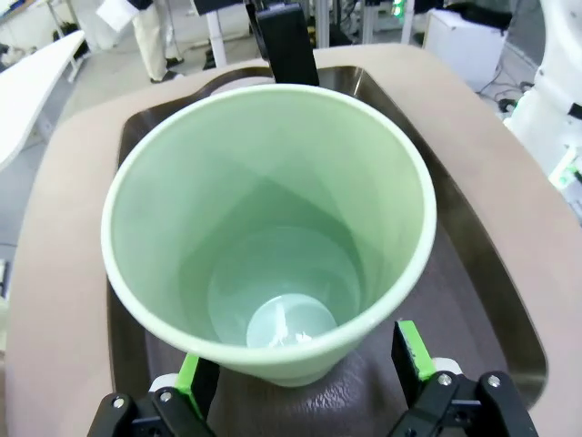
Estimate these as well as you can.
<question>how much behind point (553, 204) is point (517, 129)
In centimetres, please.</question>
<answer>19.5</answer>
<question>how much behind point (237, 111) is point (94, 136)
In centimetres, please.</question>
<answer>26.9</answer>
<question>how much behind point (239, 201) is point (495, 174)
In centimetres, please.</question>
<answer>17.0</answer>
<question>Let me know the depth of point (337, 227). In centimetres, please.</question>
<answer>13.3</answer>
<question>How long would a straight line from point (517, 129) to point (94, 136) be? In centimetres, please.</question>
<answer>66.7</answer>
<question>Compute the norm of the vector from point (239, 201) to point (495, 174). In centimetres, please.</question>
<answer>29.3</answer>
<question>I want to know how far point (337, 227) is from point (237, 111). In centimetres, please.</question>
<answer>6.2</answer>
